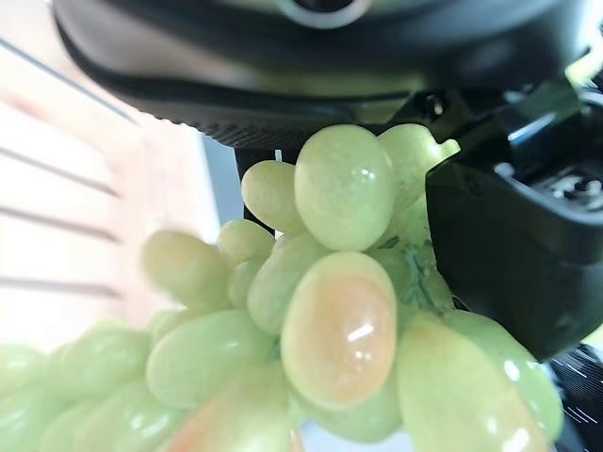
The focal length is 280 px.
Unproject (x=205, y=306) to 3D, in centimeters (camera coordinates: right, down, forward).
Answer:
(-3.3, 2.1, 8.6)

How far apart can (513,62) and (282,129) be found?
0.043 meters

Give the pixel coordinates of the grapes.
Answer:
(343, 310)

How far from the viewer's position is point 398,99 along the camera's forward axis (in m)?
0.052

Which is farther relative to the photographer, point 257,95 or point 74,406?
point 74,406

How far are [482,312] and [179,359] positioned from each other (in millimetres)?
76

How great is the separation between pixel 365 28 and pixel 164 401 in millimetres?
88

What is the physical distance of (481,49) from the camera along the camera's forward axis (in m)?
0.043

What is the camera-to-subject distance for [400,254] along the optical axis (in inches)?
3.18

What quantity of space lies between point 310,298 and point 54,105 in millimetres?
392

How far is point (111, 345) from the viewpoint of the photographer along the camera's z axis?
7.4 centimetres

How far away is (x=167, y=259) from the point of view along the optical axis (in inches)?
3.35

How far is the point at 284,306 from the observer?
6.9 cm

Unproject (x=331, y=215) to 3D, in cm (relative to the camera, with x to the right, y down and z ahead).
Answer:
(0.3, -0.5, 6.3)

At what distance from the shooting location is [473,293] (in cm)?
7.1

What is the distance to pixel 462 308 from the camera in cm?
7.9
